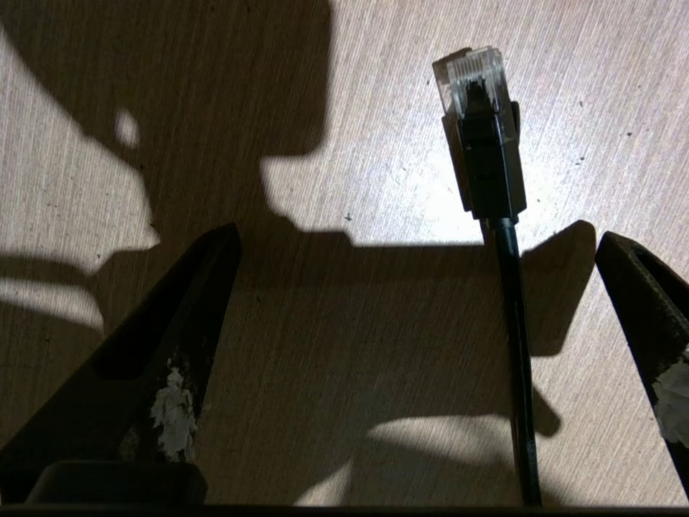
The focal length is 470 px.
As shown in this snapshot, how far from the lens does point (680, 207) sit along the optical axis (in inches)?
4.83

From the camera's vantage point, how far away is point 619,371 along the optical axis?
13.6cm

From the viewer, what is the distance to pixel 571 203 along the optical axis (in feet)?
0.399

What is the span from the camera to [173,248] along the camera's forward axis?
12.7 cm

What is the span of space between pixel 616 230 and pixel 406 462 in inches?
3.65

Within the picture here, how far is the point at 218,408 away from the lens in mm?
139

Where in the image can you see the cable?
[517, 345]

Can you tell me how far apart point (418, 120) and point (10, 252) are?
0.110m

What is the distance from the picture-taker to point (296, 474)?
0.146m

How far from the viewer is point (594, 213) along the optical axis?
122mm

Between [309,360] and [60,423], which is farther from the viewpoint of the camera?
[309,360]

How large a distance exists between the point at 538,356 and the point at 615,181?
54 millimetres

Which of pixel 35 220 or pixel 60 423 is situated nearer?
pixel 60 423

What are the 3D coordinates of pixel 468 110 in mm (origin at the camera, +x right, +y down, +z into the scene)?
(29, -34, 107)

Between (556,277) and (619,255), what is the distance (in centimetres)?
2.3

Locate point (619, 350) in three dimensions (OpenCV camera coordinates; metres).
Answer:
(0.082, 0.028, 0.134)

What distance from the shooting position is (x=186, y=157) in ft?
0.393

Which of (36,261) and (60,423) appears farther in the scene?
(36,261)
